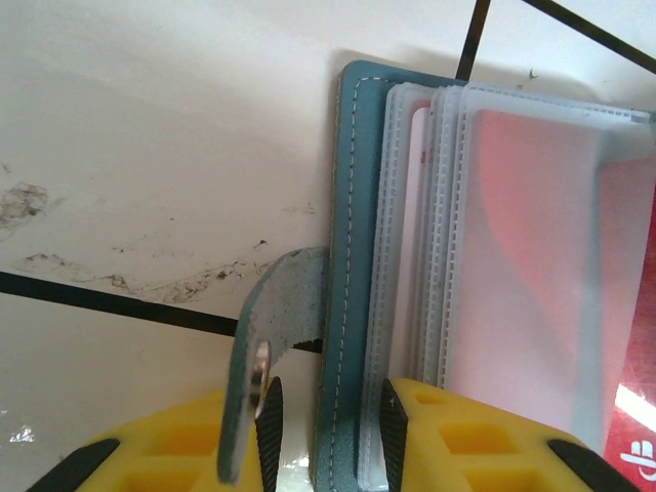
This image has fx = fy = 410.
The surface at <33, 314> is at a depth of 7.9 cm.
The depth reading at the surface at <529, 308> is 9.2 cm.
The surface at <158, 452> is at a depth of 6.2 cm.
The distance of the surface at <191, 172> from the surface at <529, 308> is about 8.0 cm.
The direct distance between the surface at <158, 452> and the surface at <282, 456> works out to 4.1 cm.
